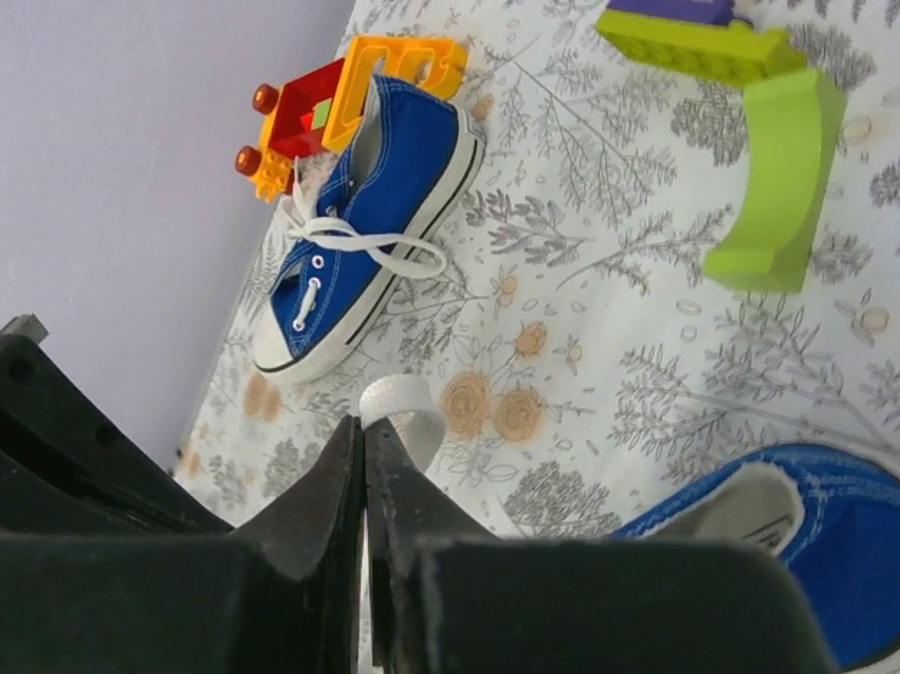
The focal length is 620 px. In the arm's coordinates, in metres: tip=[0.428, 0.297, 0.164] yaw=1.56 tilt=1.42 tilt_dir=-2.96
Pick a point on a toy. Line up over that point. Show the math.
Toy: at (755, 262)
Going straight down, the gripper lands at: (703, 507)
Gap right in the image ≈ 0.050 m
Gap up in the image ≈ 0.074 m
Image right, in the arm's axes = (cos(yaw), sin(yaw)) = (cos(1.56), sin(1.56)) = (0.011, 1.000)
Image up, in the arm's axes = (-sin(yaw), cos(yaw)) = (-1.000, 0.011)
Move = gap right × image right + gap up × image up = 0.050 × (0.011, 1.000) + 0.074 × (-1.000, 0.011) = (-0.073, 0.051) m
Target = tip + move = (0.428, 0.297) + (-0.073, 0.051) = (0.355, 0.348) m
Distance to move = √((-0.073)² + 0.051²) = 0.089 m
Already lined up (within 0.02 m)? 0.089 ≥ 0.02, so no
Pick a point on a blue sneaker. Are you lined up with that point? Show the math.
Blue sneaker: at (827, 506)
Going straight down, the gripper lands at: (703, 507)
Gap right in the image ≈ 0.063 m
Gap up in the image ≈ -0.019 m
Image right, in the arm's axes = (cos(yaw), sin(yaw)) = (cos(1.56), sin(1.56)) = (0.011, 1.000)
Image up, in the arm's axes = (-sin(yaw), cos(yaw)) = (-1.000, 0.011)
Move = gap right × image right + gap up × image up = 0.063 × (0.011, 1.000) + (-0.019) × (-1.000, 0.011) = (0.020, 0.063) m
Target = tip + move = (0.428, 0.297) + (0.020, 0.063) = (0.448, 0.360) m
Distance to move = √(0.020² + 0.063²) = 0.066 m
Lined up (within 0.02 m)? 0.066 ≥ 0.02, so no
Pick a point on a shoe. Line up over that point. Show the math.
Shoe: at (407, 165)
Going straight down, the gripper lands at: (703, 507)
Gap right in the image ≈ -0.109 m
Gap up in the image ≈ 0.225 m
Image right, in the arm's axes = (cos(yaw), sin(yaw)) = (cos(1.56), sin(1.56)) = (0.011, 1.000)
Image up, in the arm's axes = (-sin(yaw), cos(yaw)) = (-1.000, 0.011)
Move = gap right × image right + gap up × image up = -0.109 × (0.011, 1.000) + 0.225 × (-1.000, 0.011) = (-0.226, -0.107) m
Target = tip + move = (0.428, 0.297) + (-0.226, -0.107) = (0.202, 0.190) m
Distance to move = √((-0.226)² + (-0.107)²) = 0.250 m
Already lined up (within 0.02 m)? 0.250 ≥ 0.02, so no
